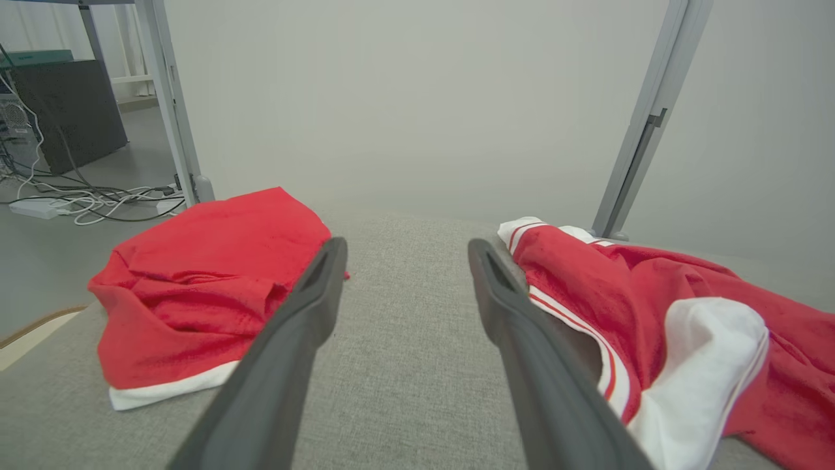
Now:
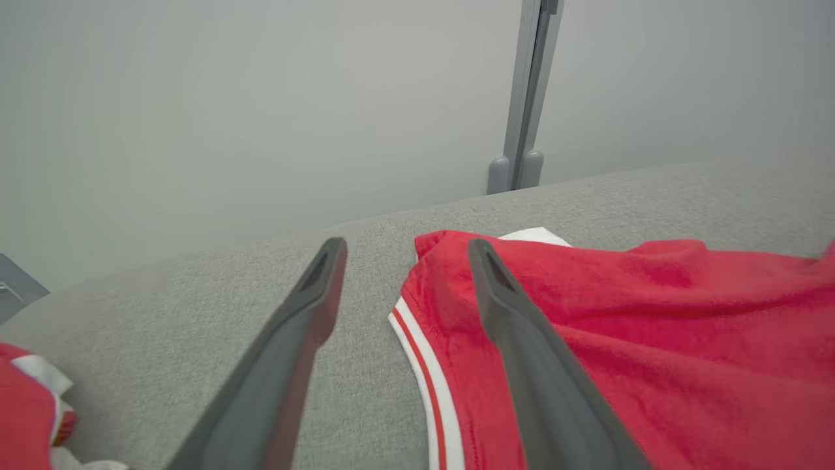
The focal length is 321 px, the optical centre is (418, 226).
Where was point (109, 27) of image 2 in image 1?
[345, 70]
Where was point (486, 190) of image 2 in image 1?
hidden
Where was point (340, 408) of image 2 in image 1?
[459, 280]
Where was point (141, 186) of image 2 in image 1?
[314, 172]
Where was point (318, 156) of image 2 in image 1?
[439, 183]
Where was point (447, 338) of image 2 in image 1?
[526, 270]
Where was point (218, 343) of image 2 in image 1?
[389, 242]
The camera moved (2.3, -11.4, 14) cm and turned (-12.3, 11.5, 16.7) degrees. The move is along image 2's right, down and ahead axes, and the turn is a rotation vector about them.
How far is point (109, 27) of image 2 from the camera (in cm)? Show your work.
In image 1: (345, 70)
Lens distortion: too large to triangulate
Depth by eye ≈ 36.8 cm
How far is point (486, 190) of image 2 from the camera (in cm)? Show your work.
In image 1: hidden, so can't triangulate
Depth by eye ≈ 61.2 cm
